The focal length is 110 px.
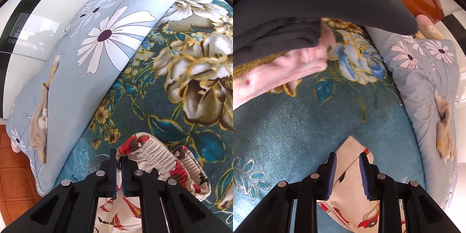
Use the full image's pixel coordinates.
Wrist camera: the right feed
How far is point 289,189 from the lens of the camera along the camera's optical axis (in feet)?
0.20

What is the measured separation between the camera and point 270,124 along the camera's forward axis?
128 mm

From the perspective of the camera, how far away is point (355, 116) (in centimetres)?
20.7

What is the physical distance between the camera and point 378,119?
23.5 cm

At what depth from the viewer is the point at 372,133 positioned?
216mm

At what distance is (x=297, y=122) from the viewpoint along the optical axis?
0.15 m

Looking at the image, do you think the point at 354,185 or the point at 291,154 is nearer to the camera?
the point at 291,154

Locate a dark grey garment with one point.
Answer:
(260, 30)

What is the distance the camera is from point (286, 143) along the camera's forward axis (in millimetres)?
135

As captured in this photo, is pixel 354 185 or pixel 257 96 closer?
pixel 257 96

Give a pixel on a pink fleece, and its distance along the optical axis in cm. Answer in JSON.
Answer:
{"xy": [273, 75], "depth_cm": 10.9}

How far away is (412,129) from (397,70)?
0.594 feet

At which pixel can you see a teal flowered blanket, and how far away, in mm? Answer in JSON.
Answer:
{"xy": [294, 128], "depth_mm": 146}

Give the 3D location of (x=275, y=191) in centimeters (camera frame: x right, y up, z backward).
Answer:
(-5.0, -5.0, -4.8)

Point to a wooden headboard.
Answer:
(421,7)

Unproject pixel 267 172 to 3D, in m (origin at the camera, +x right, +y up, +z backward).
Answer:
(-0.115, -0.075, -0.106)

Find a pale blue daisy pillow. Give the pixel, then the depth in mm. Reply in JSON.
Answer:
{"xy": [425, 77], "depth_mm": 306}

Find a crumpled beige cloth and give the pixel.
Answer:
(445,125)

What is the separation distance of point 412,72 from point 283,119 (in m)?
0.33

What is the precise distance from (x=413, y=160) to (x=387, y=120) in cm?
16.6

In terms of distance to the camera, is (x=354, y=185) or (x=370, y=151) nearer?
(x=354, y=185)

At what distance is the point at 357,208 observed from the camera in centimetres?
15.5
